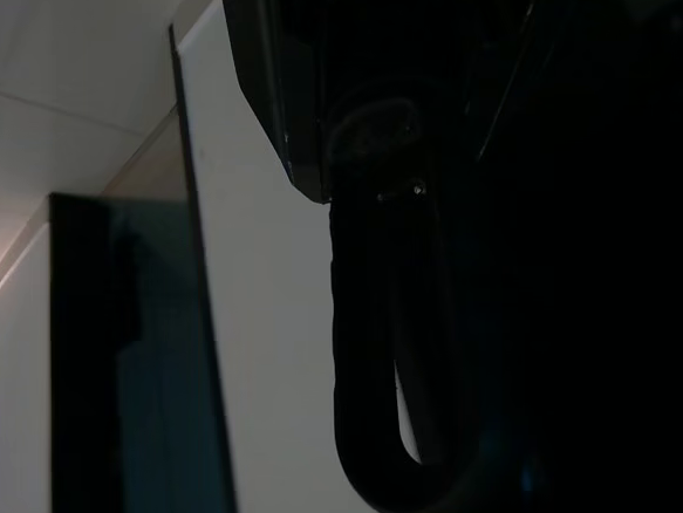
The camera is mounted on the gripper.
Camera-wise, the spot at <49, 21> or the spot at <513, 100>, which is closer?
the spot at <513, 100>

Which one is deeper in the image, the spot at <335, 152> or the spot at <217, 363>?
the spot at <217, 363>

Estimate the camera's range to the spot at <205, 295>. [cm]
73.7 cm

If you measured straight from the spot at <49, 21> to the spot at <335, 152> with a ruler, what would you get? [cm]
101.5 cm

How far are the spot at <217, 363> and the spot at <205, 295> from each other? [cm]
11.2 cm

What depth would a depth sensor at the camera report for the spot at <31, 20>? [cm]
82.0 cm

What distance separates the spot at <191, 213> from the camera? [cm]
78.6 cm

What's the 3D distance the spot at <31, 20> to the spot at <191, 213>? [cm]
47.1 cm

